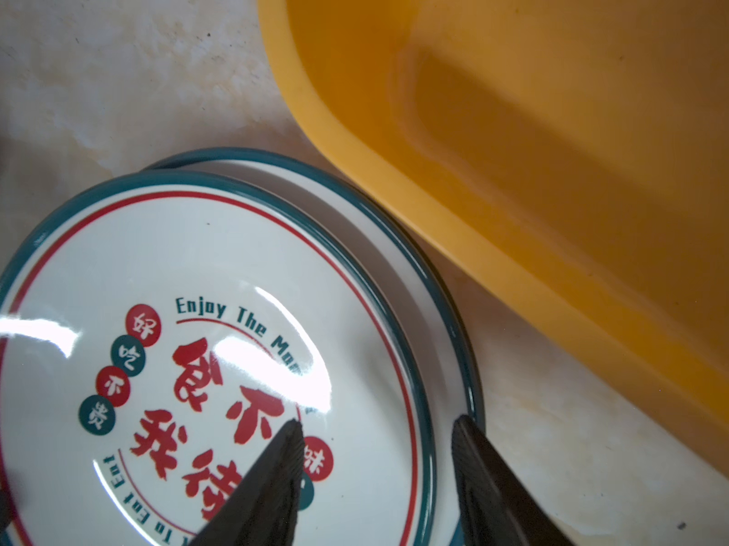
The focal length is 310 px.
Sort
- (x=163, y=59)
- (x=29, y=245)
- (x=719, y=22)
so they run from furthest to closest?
1. (x=163, y=59)
2. (x=29, y=245)
3. (x=719, y=22)

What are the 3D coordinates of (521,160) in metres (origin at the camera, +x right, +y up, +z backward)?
(0.063, 0.043, -0.118)

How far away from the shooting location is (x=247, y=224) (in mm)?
115

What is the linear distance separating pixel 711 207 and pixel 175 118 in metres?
0.240

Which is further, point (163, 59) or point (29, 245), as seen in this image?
point (163, 59)

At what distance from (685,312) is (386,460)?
4.81 inches

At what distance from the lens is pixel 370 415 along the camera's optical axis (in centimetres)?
11.6

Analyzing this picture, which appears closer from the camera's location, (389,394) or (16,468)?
(389,394)

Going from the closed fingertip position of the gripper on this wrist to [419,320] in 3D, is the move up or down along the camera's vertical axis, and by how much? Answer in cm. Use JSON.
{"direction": "up", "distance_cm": 3.1}

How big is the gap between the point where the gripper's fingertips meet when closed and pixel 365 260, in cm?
5.2

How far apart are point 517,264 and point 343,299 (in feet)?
0.204

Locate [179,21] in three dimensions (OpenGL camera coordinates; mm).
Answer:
(-96, 123, -159)

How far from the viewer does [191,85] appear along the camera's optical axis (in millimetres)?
161

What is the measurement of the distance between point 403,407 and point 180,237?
0.106 meters

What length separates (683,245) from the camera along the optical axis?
0.106m

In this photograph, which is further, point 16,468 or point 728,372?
point 16,468

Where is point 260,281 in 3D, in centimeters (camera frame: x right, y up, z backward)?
(-4.1, -0.3, -12.3)

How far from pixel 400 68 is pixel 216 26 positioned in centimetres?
10.2

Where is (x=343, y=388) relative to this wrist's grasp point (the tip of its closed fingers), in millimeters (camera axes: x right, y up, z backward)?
(-11, 5, -24)

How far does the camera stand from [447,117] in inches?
4.87

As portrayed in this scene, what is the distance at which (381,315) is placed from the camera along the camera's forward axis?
0.103m

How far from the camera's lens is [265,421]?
13.4 centimetres

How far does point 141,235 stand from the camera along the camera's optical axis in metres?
0.129

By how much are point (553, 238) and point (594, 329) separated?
7.1 cm

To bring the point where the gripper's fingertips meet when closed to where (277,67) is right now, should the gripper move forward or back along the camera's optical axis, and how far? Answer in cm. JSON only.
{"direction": "back", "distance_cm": 2.5}

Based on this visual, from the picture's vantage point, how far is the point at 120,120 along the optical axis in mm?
175

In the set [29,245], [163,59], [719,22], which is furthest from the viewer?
[163,59]
